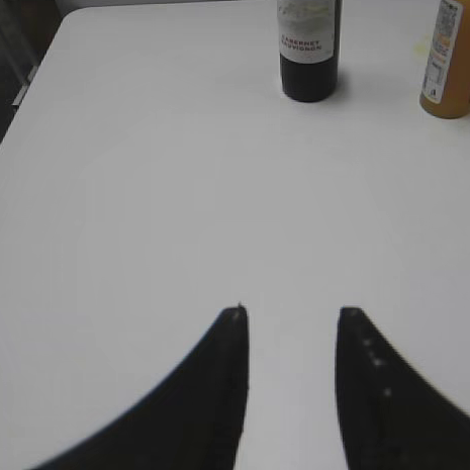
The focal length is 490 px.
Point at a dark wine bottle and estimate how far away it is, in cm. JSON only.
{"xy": [307, 7], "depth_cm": 43.4}
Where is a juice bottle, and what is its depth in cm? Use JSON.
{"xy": [469, 7], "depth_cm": 40.8}
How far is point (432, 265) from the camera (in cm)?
38.8
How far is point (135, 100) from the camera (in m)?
0.553
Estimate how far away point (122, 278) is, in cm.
40.3
